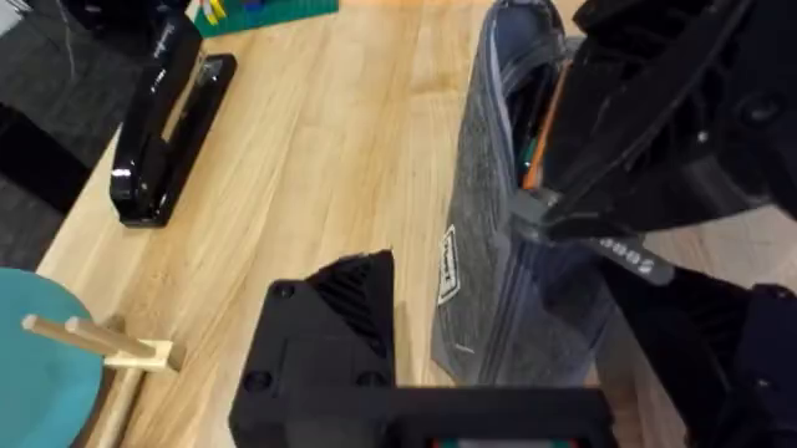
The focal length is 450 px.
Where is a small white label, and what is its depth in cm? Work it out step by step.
Location: (450, 261)
Edge pixels: (448, 301), (453, 226)
Size in pixels = sqrt((453 - 448)^2 + (301 - 226)^2) = 75 px
Actual size ≈ 3.7 cm
Depth = focal length * actual size / size in pixels = 450 * 3.7 / 75 = 22.2 cm
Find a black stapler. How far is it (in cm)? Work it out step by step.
Location: (183, 81)
Edge pixels: (125, 224), (201, 39)
Size in pixels = sqrt((201 - 125)^2 + (224 - 39)^2) = 200 px
Actual size ≈ 16.8 cm
Depth = focal length * actual size / size in pixels = 450 * 16.8 / 200 = 37.8 cm
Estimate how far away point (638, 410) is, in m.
0.216
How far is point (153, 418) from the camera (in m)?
0.263
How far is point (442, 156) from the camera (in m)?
0.321
